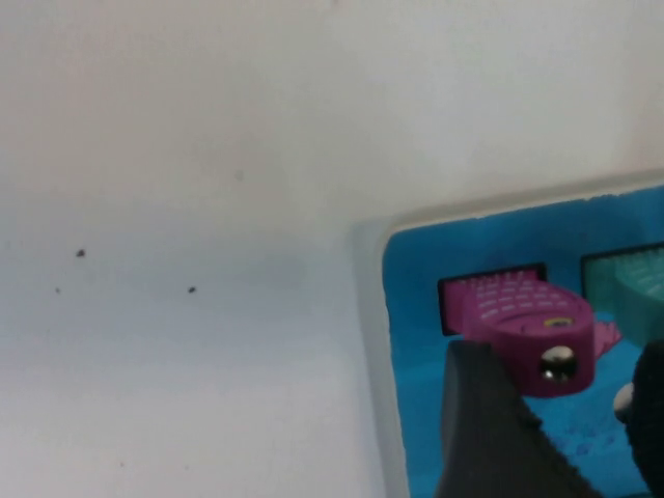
0.067 metres — is the teal peg at pixel (627, 286) closer than that to the camera? Yes or no? -> No
0.3 metres — is the surface at (356, 422) closer than that to the camera? Yes or no? -> Yes
0.06 metres — is the surface at (109, 21) closer than that to the camera? Yes or no? -> No
0.31 metres — is the surface at (494, 251) closer than that to the camera? Yes or no? -> Yes
0.3 metres — is the surface at (154, 145) closer than that to the camera? Yes or no? -> Yes
0.3 metres — is the surface at (25, 63) closer than that to the camera? Yes or no? -> Yes
